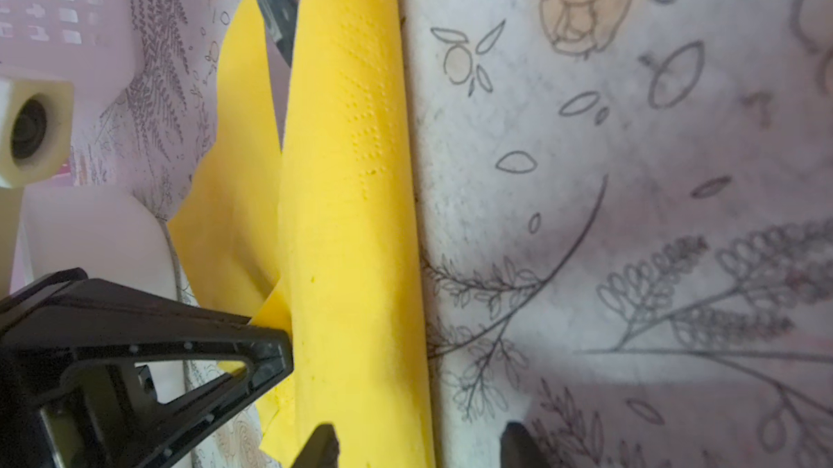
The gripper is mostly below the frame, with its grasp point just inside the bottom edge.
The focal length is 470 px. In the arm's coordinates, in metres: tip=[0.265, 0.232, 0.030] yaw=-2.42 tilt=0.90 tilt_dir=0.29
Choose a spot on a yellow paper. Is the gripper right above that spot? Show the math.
Yellow paper: at (295, 227)
Where the gripper would land: (474, 415)
Gap right in the image ≈ -0.048 m
Gap up in the image ≈ 0.036 m
Image right, in the arm's axes = (cos(yaw), sin(yaw)) = (cos(-2.42), sin(-2.42)) = (-0.751, -0.661)
Image up, in the arm's axes = (-sin(yaw), cos(yaw)) = (0.661, -0.751)
Move = gap right * image right + gap up * image up = -0.048 * (-0.751, -0.661) + 0.036 * (0.661, -0.751) = (0.060, 0.005) m
Target = tip + move = (0.265, 0.232) + (0.060, 0.005) = (0.325, 0.237) m
Length of the move = sqrt(0.060^2 + 0.005^2) = 0.060 m
Lined up (within 0.02 m)? 0.060 >= 0.02, so no
